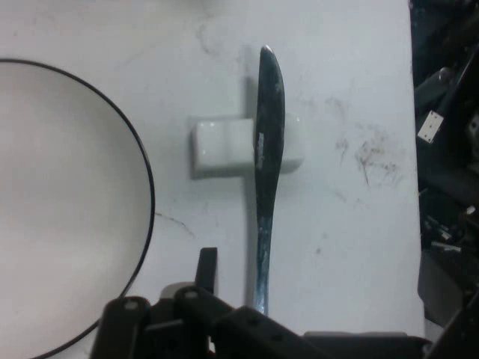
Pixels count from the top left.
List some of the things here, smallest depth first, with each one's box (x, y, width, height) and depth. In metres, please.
- silver butter knife: [254, 46, 31, 269], 0.290 m
- white plate: [0, 60, 154, 299], 0.291 m

